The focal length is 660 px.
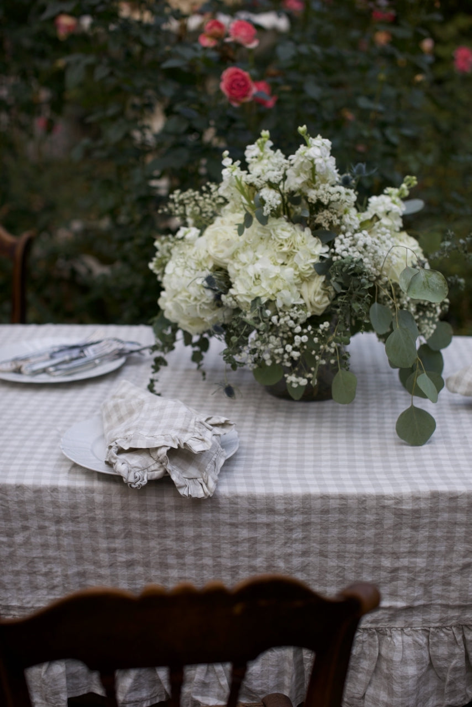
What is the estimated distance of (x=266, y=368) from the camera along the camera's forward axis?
117 cm

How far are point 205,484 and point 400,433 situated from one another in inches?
13.9

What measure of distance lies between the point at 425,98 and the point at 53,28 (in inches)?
62.6

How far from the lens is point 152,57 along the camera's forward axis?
240 centimetres

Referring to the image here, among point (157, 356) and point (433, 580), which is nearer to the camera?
point (433, 580)

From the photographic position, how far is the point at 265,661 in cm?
102

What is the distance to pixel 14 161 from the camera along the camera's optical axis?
144 inches

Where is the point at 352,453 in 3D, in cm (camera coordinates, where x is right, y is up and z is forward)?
(19, -17, 109)

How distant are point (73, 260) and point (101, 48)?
131 centimetres

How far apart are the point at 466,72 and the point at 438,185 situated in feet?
1.70

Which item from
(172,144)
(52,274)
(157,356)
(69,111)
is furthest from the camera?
(69,111)

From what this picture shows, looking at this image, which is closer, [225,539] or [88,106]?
[225,539]

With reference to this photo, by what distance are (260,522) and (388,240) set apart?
0.53 m

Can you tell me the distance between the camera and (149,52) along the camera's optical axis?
2496 millimetres

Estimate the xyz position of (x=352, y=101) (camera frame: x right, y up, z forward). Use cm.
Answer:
(44, 96, 252)

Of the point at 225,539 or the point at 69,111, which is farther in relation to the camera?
the point at 69,111

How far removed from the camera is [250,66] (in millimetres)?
2098

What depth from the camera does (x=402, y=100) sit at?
9.27 ft

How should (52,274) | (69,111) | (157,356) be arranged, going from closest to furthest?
(157,356), (52,274), (69,111)

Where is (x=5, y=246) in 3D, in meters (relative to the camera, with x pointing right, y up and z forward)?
(-0.76, 0.35, 2.17)

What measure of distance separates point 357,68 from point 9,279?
6.57 ft

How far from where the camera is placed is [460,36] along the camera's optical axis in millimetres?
3760

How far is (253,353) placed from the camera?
1147 mm
